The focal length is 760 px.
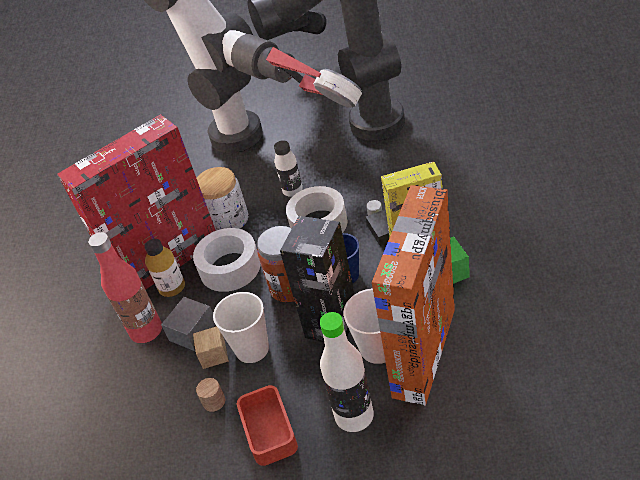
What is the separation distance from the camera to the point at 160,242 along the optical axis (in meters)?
1.34

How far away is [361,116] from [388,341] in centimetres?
68.9

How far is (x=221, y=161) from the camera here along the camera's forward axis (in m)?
1.66

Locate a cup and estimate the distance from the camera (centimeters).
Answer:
(239, 318), 127.3 centimeters

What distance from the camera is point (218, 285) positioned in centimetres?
137.7

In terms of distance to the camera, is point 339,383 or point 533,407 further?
point 533,407

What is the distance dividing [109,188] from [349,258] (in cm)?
41.5

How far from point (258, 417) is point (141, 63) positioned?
1161 millimetres

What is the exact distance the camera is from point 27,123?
1890 millimetres

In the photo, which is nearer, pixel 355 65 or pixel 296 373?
pixel 296 373

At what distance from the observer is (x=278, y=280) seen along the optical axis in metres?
1.30

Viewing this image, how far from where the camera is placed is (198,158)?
167.7 cm

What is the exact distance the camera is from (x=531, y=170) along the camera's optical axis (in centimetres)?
147.8

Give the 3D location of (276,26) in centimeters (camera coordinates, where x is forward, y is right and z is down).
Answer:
(156.6, -8.9, -43.8)

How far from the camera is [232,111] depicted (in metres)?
1.62

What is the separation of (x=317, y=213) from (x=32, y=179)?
68.9 cm

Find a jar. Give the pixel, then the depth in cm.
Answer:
[223, 198], 142.7 cm

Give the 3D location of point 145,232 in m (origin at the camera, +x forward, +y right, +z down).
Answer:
(1.356, -0.310, -0.013)
